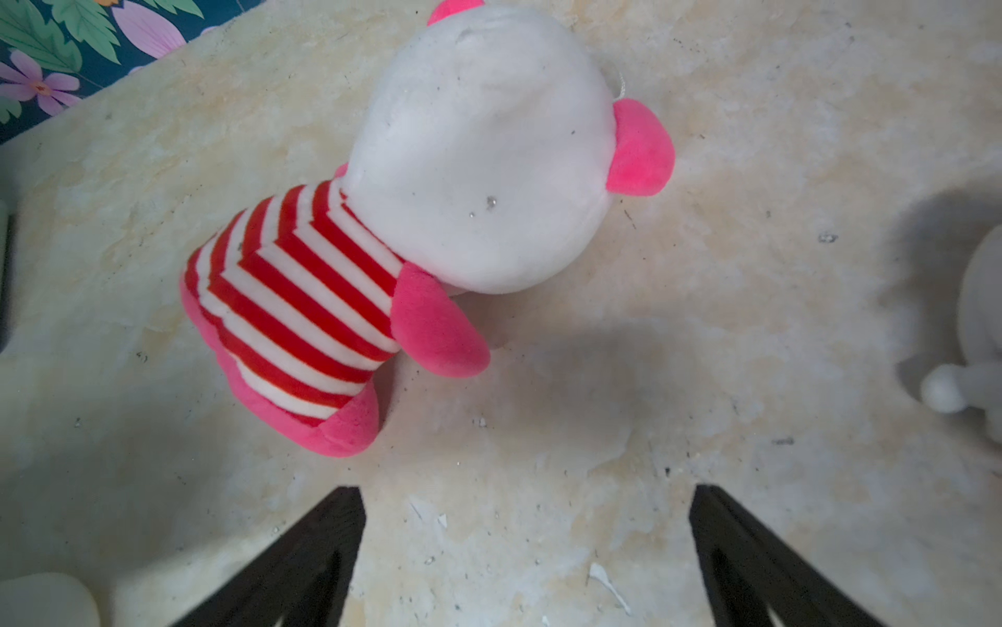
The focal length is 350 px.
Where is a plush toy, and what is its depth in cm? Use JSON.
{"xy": [467, 199], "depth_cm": 11.4}
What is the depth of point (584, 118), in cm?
11.6
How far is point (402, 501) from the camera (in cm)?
16.5
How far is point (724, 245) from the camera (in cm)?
16.4
